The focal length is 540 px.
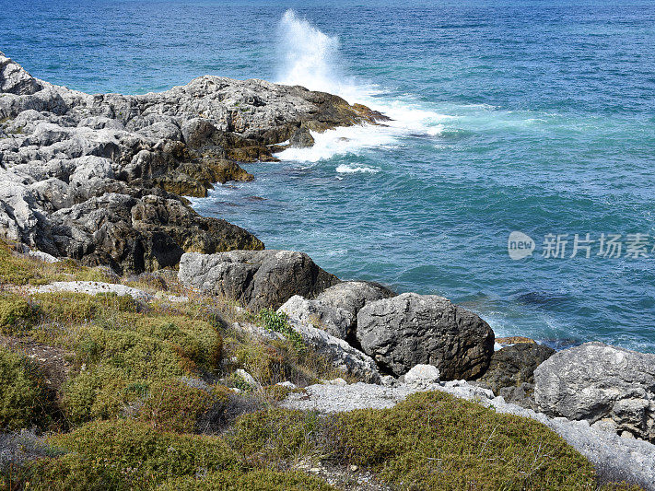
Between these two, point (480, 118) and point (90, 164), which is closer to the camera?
point (90, 164)

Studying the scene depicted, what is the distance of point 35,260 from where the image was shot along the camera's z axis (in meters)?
17.0

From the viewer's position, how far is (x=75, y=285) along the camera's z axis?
1444 cm

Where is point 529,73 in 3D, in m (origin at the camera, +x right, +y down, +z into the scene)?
(27.25, -23.26, 71.58)

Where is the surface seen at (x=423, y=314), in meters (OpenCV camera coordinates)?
(3.26, 2.35, 18.14)

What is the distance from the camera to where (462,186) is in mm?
37819

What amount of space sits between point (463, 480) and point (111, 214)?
807 inches

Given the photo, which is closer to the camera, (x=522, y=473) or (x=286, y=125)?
(x=522, y=473)

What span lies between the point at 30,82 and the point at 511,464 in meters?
43.8

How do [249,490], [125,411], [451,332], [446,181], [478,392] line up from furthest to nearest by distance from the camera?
1. [446,181]
2. [451,332]
3. [478,392]
4. [125,411]
5. [249,490]

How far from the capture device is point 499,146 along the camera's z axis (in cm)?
4628

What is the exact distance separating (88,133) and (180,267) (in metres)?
18.4

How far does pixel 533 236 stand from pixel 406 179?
11.9 meters

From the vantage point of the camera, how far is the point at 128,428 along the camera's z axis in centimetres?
846

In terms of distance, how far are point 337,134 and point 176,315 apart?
38.1 meters

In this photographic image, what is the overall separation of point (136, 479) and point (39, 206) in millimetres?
20718

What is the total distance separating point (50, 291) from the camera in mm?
13369

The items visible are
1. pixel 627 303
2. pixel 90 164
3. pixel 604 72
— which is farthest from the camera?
pixel 604 72

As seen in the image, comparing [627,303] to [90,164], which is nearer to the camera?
[627,303]

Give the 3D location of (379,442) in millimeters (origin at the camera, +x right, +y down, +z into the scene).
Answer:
(890, 3393, 9204)

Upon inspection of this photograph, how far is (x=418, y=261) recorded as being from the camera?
2804 centimetres

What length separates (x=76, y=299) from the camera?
42.9 feet

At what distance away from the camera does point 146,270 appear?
74.4 ft
